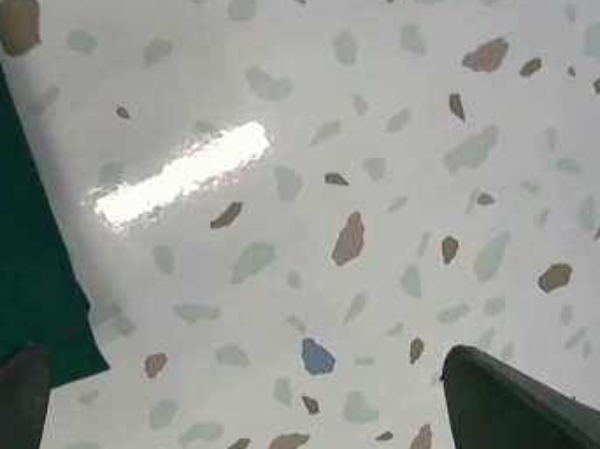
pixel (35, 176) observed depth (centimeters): 22.6
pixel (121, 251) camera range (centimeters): 24.6
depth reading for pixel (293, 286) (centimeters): 27.8
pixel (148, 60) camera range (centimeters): 23.1
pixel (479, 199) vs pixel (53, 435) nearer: pixel (53, 435)
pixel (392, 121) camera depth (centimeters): 27.3
